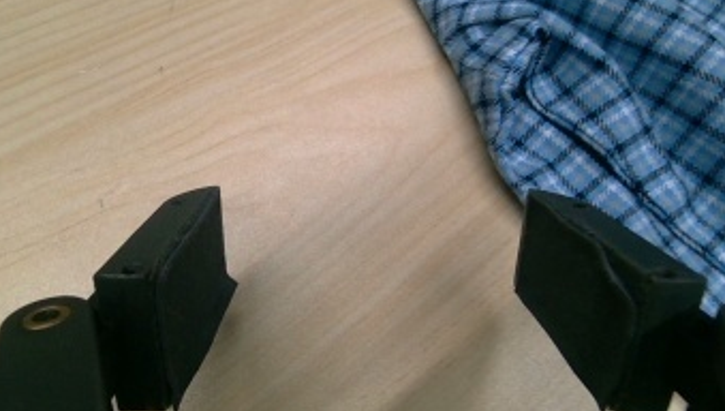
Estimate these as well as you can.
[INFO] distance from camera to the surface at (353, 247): 11.7 centimetres
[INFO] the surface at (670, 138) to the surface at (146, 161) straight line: 14.4 centimetres
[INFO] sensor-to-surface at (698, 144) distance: 12.7 centimetres
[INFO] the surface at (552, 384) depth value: 10.7 centimetres
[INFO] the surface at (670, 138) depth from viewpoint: 13.2 centimetres
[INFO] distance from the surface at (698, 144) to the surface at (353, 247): 9.5 centimetres
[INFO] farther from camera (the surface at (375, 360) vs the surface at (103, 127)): the surface at (103, 127)
